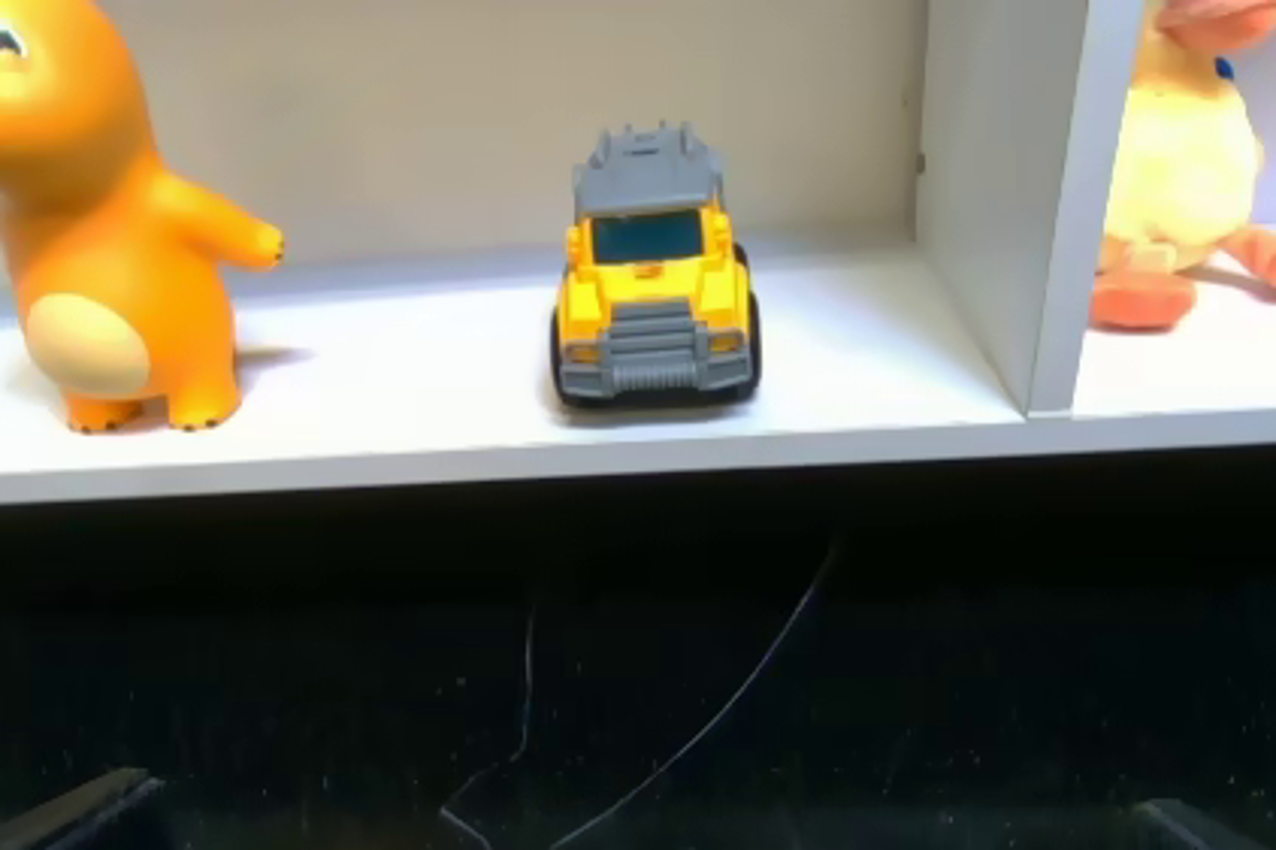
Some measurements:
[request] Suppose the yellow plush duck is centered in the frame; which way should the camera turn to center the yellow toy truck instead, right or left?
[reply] Left.
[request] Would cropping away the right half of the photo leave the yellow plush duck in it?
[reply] No.
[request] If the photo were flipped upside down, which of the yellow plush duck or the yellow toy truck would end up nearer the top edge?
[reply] The yellow toy truck.
